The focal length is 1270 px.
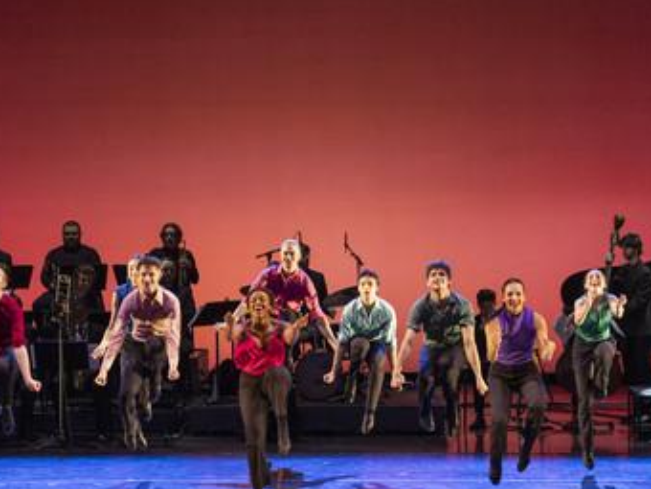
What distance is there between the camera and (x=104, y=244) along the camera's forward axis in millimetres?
15296

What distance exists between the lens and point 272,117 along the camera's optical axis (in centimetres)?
1537

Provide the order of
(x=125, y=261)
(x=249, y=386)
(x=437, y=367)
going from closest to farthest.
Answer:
(x=249, y=386) → (x=437, y=367) → (x=125, y=261)

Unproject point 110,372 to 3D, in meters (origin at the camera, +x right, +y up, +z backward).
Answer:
(-2.06, -1.23, -12.08)

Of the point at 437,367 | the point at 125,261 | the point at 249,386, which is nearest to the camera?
the point at 249,386

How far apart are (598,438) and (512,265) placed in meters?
3.66

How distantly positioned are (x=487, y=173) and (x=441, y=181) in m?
0.56

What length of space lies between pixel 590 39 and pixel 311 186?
3.76 meters

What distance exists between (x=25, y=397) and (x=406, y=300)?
5.08 m

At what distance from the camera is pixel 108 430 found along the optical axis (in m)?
12.0

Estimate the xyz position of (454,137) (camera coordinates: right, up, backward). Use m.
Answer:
(1.56, 1.29, -15.32)

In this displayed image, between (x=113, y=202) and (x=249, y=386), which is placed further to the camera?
(x=113, y=202)

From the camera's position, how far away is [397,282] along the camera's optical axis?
15128mm

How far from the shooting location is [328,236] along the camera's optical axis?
49.8 ft

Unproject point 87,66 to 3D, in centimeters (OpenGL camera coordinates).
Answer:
(-291, 218, -1543)

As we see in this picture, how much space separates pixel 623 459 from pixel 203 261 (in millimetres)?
6171

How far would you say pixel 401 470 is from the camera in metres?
10.4

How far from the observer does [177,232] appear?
42.3ft

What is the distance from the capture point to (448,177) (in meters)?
15.3

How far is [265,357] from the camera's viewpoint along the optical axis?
8.19 metres

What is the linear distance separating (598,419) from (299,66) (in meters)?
5.48

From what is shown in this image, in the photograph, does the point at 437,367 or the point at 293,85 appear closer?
the point at 437,367

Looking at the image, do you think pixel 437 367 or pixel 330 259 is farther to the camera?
pixel 330 259
